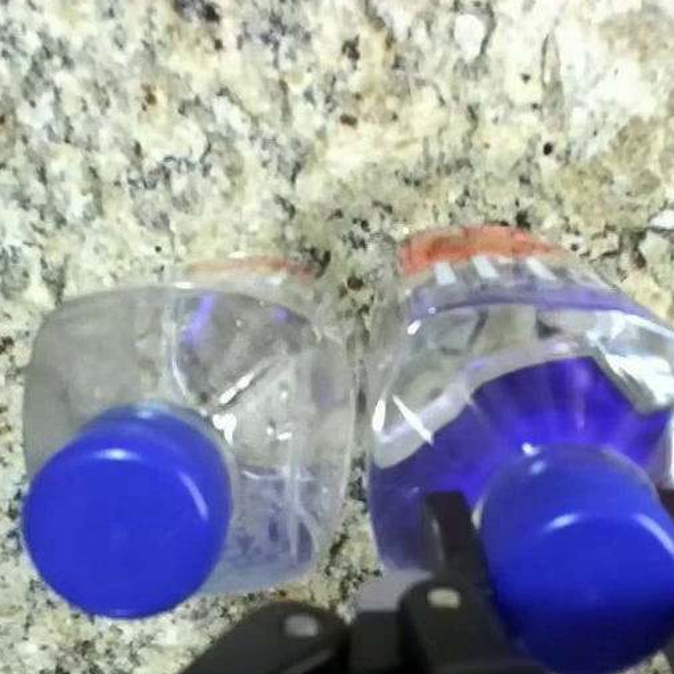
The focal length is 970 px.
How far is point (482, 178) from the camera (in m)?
0.306
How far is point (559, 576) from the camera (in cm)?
13.8
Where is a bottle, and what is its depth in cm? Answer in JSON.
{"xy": [191, 376], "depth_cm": 16.6}
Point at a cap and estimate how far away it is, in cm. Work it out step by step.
Location: (126, 502)
Edge pixels: (23, 511), (230, 511)
Size in the image = 230 - 23 = 207 px
Physical size ≈ 2.9 cm
Depth = focal length × physical size / size in the image = 970 × 2.9 / 207 = 13.6 cm
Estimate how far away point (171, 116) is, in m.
0.300
